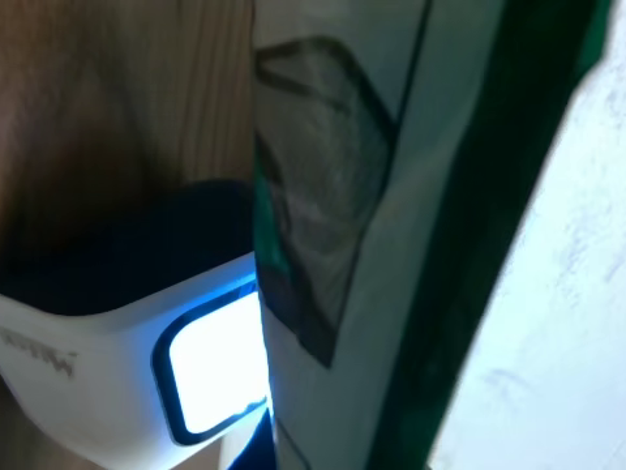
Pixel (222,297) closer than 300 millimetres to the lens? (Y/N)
Y
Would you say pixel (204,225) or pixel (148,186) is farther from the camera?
pixel (148,186)
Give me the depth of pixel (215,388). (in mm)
151
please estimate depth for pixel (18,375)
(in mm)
144
